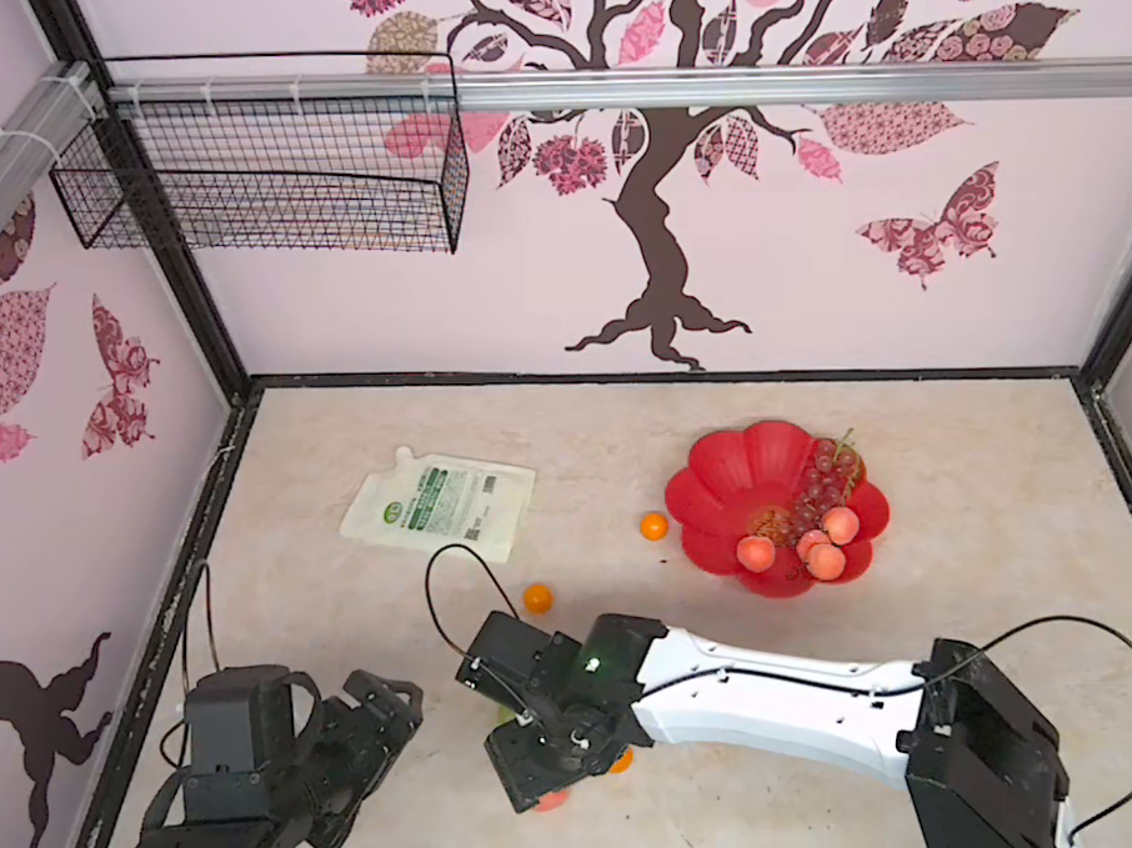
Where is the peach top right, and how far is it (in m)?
(841, 525), 1.031 m
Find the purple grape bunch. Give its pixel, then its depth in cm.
(835, 468), 105.8 cm
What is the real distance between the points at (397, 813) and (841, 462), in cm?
61.1
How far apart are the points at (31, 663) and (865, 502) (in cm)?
87.2
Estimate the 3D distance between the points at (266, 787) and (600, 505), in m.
0.593
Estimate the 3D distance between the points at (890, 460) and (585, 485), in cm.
38.8
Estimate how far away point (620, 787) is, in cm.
88.8
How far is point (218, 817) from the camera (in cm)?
55.2
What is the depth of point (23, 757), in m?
0.841
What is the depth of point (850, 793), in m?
0.885
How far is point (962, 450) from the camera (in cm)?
116.4
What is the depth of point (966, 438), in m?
1.175
